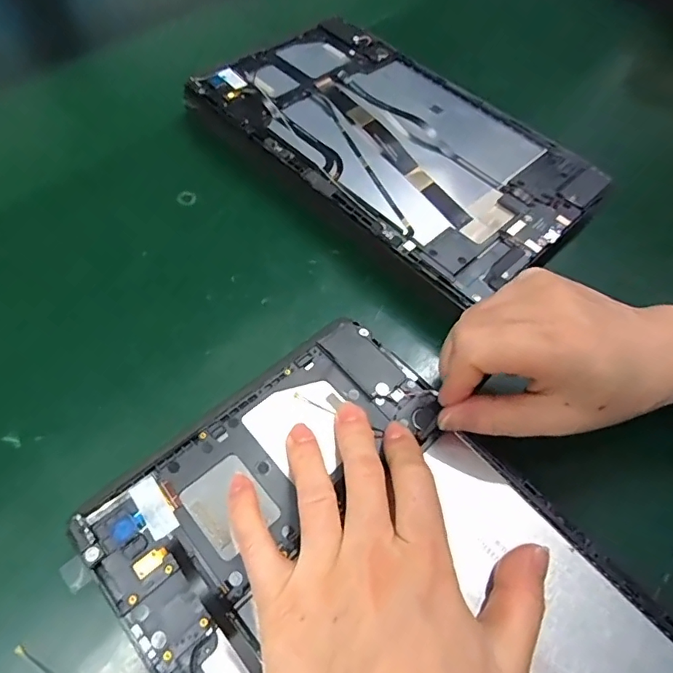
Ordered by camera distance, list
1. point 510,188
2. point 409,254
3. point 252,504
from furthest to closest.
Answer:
point 510,188
point 409,254
point 252,504

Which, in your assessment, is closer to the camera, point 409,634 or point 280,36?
point 409,634

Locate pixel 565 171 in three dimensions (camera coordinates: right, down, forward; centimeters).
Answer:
(13.9, -10.2, 31.5)

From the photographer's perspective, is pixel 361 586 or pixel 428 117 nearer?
pixel 361 586

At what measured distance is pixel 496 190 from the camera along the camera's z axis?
12.06 inches

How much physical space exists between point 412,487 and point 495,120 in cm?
27.3

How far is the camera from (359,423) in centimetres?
20.2

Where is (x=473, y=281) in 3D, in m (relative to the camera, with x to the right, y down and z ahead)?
(0.069, -0.028, 0.260)

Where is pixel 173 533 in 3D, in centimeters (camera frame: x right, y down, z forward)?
(-6.1, 7.3, 17.5)

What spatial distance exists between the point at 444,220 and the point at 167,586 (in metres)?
0.229

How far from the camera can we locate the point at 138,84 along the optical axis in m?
0.777

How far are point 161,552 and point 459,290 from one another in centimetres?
18.3

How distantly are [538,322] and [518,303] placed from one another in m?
0.015

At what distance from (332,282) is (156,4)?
708 mm

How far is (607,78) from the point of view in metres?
0.534

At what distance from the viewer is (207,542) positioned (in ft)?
0.579

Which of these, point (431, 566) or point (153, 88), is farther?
point (153, 88)

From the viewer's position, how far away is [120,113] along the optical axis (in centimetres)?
78.8

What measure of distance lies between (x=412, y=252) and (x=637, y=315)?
0.105 m

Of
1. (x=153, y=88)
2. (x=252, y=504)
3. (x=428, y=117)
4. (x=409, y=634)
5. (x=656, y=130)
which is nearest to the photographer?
(x=409, y=634)

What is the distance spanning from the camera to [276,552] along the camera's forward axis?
0.166 metres

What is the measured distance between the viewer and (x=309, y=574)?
16.2 cm

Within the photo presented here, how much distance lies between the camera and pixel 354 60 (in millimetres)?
357
